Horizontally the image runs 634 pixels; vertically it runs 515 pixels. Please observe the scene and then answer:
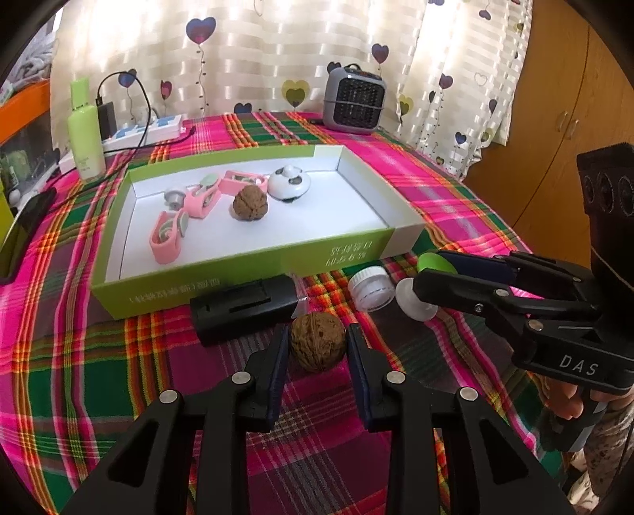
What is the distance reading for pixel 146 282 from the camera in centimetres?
10.9

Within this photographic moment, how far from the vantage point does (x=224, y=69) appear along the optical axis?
1.177ft

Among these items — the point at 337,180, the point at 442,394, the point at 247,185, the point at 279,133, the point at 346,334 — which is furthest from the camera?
the point at 279,133

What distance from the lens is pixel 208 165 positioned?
21.1cm

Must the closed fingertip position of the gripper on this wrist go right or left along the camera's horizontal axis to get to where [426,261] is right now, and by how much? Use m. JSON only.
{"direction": "right", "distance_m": 0.065}

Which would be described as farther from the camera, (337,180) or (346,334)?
(337,180)

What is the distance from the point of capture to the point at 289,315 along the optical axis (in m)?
0.137

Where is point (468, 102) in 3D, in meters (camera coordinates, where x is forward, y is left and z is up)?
(0.599, -0.548, 0.604)

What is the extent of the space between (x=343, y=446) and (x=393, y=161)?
1.276ft

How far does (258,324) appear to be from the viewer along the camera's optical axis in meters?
0.130

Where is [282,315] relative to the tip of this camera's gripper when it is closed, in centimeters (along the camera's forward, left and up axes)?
(0.4, 1.9, 0.9)

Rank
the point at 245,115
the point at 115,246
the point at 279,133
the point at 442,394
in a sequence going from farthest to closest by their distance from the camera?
the point at 245,115 → the point at 279,133 → the point at 115,246 → the point at 442,394

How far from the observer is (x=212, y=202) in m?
0.199

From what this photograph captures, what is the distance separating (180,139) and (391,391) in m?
0.428

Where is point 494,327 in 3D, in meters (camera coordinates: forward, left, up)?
(0.087, -0.081, -0.026)

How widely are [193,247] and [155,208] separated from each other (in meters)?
0.076

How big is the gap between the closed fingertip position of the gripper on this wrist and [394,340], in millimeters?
55

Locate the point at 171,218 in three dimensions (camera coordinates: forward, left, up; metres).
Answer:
(0.168, 0.117, 0.041)

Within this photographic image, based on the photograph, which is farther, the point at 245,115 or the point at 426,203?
the point at 245,115

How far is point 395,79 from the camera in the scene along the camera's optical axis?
48.1cm

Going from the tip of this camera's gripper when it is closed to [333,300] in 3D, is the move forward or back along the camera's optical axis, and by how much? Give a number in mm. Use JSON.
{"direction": "forward", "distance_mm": 31}

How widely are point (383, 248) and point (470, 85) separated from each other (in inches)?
34.70

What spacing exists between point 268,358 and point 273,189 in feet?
0.565

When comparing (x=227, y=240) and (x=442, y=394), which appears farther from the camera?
(x=227, y=240)

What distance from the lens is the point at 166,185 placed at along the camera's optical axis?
0.663 ft

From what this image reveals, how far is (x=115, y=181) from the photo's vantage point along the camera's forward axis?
215mm

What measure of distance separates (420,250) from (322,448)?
183mm
